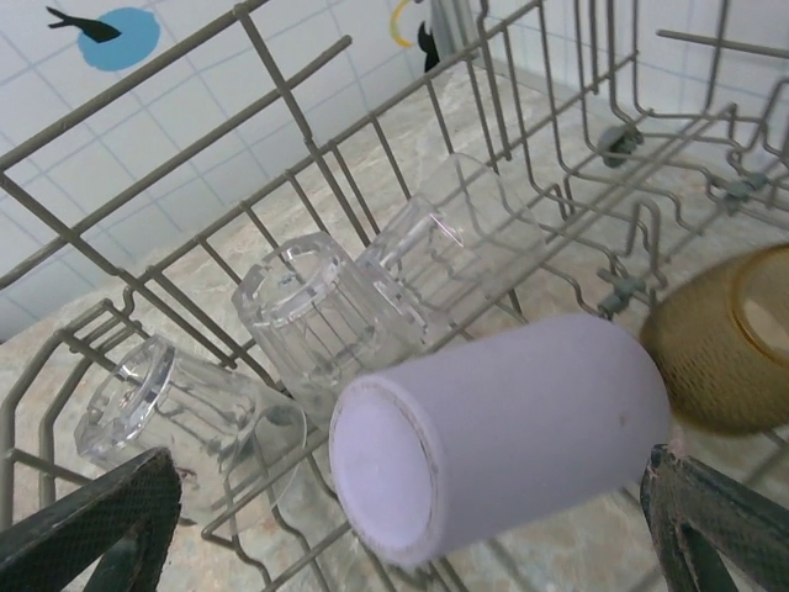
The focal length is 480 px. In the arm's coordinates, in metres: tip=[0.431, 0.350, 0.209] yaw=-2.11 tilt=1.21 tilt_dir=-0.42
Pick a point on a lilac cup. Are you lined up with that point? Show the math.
Lilac cup: at (504, 433)
Spot straight below the gripper: below the picture
Gap right in the picture ≈ 0.014 m
Gap up in the picture ≈ 0.032 m
Picture right, in the arm's axes = (cos(yaw), sin(yaw)) = (cos(-2.11), sin(-2.11)) = (-0.513, -0.858)
Picture up, in the arm's axes = (-sin(yaw), cos(yaw)) = (0.858, -0.513)
Move = gap right × picture right + gap up × picture up = 0.014 × (-0.513, -0.858) + 0.032 × (0.858, -0.513) = (0.020, -0.028) m
New position = tip + move = (0.431, 0.350) + (0.020, -0.028) = (0.451, 0.322) m
Length of the move = √(0.020² + (-0.028)²) = 0.034 m
Lined up (within 0.02 m)? 0.034 ≥ 0.02, so no
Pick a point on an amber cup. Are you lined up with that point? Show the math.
Amber cup: at (727, 344)
Spot straight below the gripper: below the picture
Gap right in the picture ≈ 0.096 m
Gap up in the picture ≈ 0.067 m
Picture right, in the arm's axes = (cos(yaw), sin(yaw)) = (cos(-2.11), sin(-2.11)) = (-0.513, -0.858)
Picture up, in the arm's axes = (-sin(yaw), cos(yaw)) = (0.858, -0.513)
Move = gap right × picture right + gap up × picture up = 0.096 × (-0.513, -0.858) + 0.067 × (0.858, -0.513) = (0.008, -0.117) m
New position = tip + move = (0.431, 0.350) + (0.008, -0.117) = (0.439, 0.233) m
Length of the move = √(0.008² + (-0.117)²) = 0.117 m
Lined up (within 0.02 m)? 0.117 ≥ 0.02, so no
